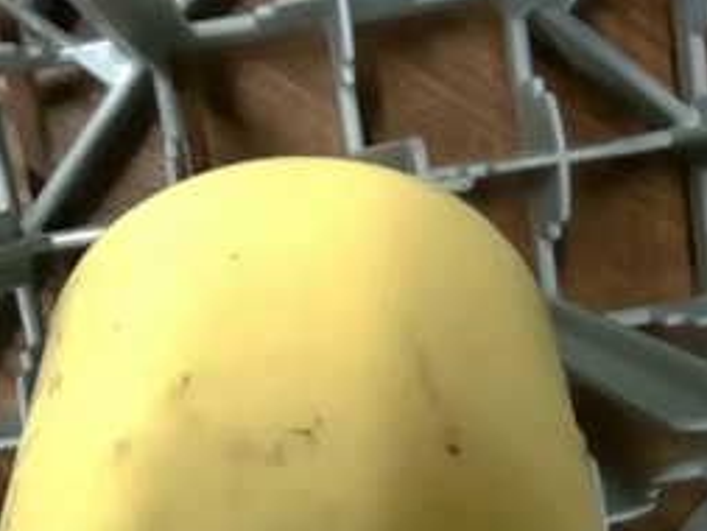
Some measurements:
The yellow cup at x=297, y=484 — depth (millimetres)? Leave out the unit.
Answer:
76
The point at x=387, y=437 — depth (millimetres)? Leave out the unit.
Answer:
81
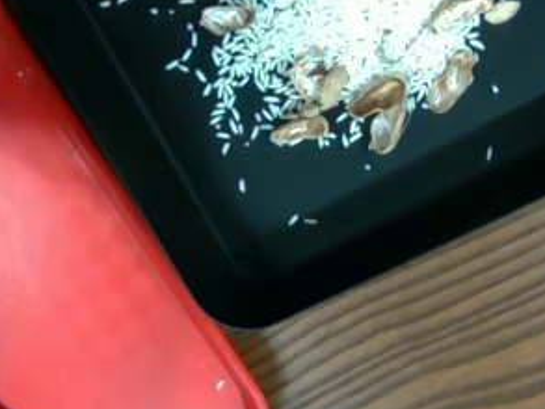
The flat red tray at x=88, y=264 — depth (millimetres)? Leave out the unit.
Answer:
302
The point at x=406, y=339 — depth (millimetres)? Leave out the unit.
Answer:
291
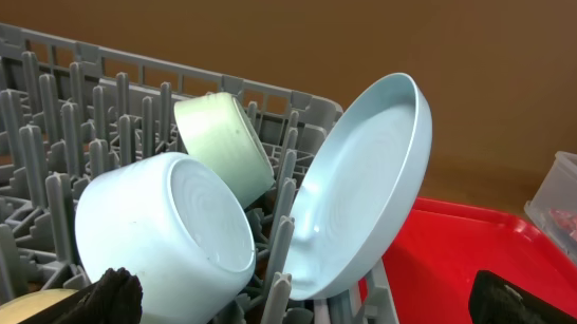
The plate at x=364, y=188 — depth (millimetres)? Leave out the unit.
Answer:
276
The point at x=266, y=221 — depth (millimetres)? Leave out the unit.
Answer:
351
